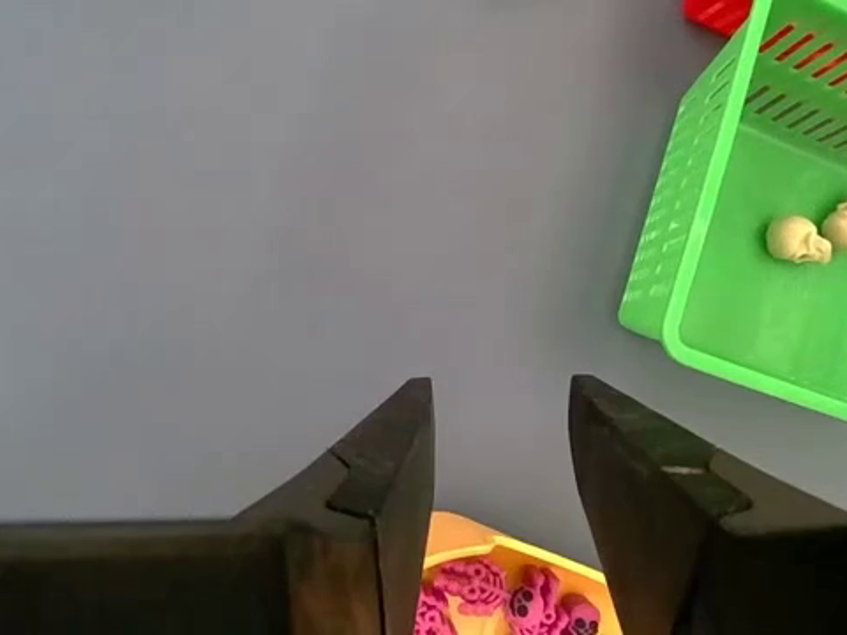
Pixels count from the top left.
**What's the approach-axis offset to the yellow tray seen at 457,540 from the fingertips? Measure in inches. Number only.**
1.1

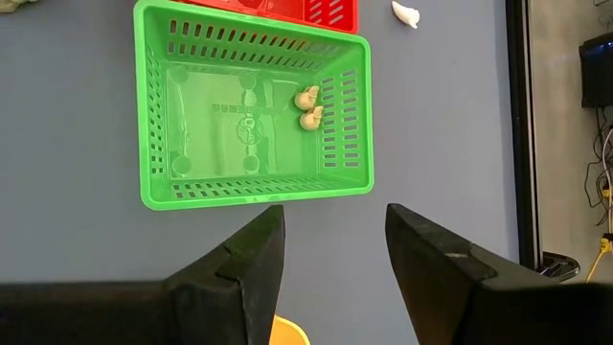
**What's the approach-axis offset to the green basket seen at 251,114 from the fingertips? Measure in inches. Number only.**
5.8

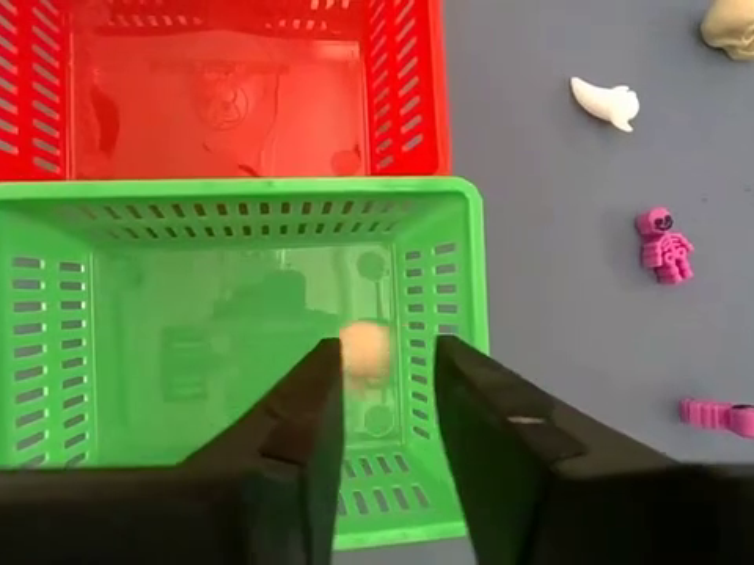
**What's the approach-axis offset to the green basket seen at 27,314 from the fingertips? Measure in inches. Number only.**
1.9

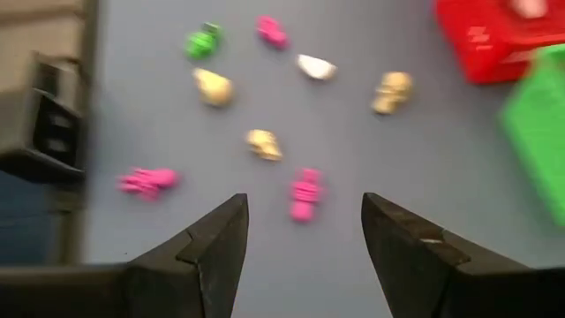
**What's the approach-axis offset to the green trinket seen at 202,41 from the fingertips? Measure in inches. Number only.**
6.3

